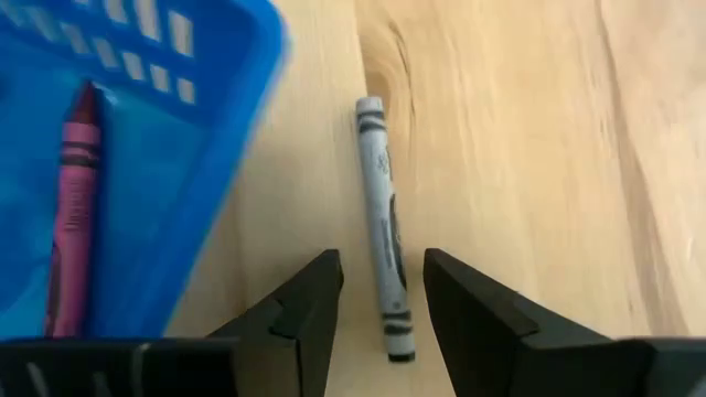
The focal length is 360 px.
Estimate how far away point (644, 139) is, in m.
0.114
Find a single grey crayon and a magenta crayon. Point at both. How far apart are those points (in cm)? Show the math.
Single grey crayon: at (383, 237), depth ≈ 10.0 cm
Magenta crayon: at (72, 210), depth ≈ 8.8 cm
Offset in the image plane ≈ 7.8 cm
Depth offset = 10.0 - 8.8 = 1.2 cm
Distance = √(offset in the image plane² + depth offset²) = √(7.8² + 1.2²) = 7.9 cm
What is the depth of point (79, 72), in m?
0.095
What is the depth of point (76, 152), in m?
0.089
